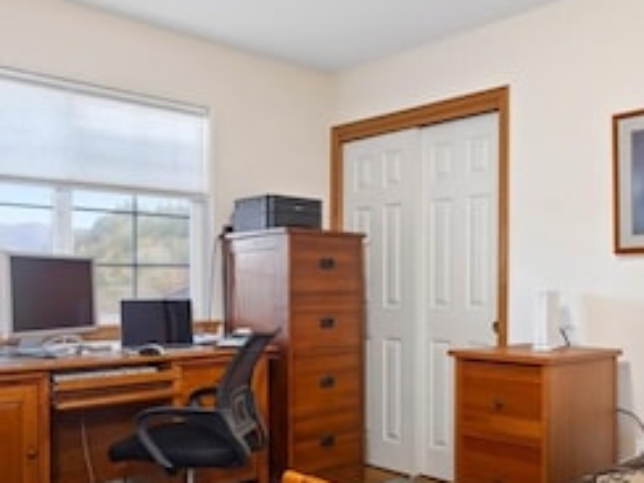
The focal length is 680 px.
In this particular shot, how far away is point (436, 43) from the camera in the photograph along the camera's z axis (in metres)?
3.87

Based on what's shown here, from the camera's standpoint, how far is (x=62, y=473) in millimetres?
3191

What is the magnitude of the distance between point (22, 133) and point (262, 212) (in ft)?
3.90

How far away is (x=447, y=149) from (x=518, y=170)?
1.78 feet

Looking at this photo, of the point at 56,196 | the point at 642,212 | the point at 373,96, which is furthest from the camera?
the point at 373,96

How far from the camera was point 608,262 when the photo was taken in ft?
9.94

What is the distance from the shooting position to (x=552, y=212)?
10.7 ft

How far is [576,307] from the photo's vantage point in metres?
3.12

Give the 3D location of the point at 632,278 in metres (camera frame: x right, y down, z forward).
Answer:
(1.38, 0.17, 2.94)

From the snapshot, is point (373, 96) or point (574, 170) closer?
point (574, 170)

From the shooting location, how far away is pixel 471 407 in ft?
9.25

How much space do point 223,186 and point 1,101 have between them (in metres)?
1.19

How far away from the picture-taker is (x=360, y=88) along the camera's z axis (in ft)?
14.2

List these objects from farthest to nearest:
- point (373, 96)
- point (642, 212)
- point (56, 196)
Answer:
point (373, 96), point (56, 196), point (642, 212)

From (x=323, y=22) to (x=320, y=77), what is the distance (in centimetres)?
85

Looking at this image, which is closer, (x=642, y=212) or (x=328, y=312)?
(x=642, y=212)

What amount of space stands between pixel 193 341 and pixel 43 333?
73 centimetres

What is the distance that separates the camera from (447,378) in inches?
150

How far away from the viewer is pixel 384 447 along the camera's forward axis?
161 inches

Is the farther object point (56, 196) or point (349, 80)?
point (349, 80)

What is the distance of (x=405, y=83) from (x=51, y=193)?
203 centimetres

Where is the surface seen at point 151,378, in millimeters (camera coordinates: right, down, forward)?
(-726, 600, 2982)

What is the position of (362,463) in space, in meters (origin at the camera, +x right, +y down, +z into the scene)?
(0.24, 1.27, 3.84)
